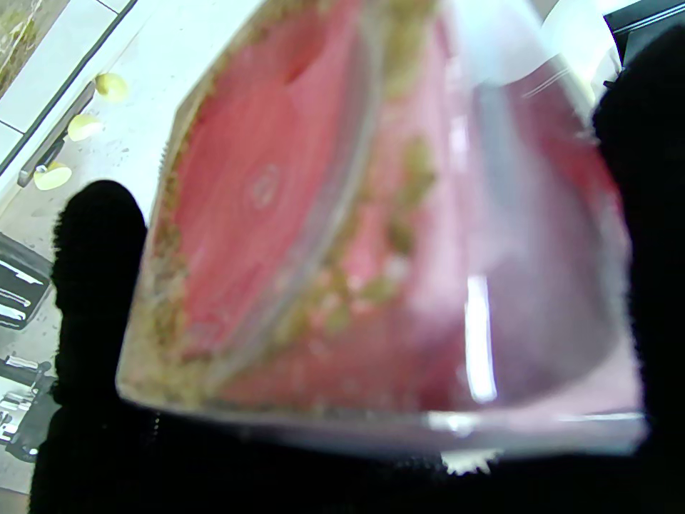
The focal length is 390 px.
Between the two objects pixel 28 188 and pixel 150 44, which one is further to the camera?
pixel 150 44

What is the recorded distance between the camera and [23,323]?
1.590 feet

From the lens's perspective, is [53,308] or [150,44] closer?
[53,308]

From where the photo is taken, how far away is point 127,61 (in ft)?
1.862

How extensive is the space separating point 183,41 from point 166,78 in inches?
2.82

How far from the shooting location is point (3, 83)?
0.380 meters

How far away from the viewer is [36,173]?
498 mm

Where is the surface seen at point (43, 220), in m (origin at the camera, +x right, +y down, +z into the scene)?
(-0.412, -0.050, 0.501)

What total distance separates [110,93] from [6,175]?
0.185 meters

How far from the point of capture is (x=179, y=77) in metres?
0.599

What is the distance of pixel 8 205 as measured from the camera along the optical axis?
482 mm

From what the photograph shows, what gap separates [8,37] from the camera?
338 millimetres

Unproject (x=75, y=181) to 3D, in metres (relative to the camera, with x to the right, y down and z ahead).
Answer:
(-0.382, -0.108, 0.525)

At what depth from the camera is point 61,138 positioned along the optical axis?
51.7cm

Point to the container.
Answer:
(364, 236)

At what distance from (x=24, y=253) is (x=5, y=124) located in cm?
17.7

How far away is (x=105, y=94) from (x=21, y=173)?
16.3 centimetres
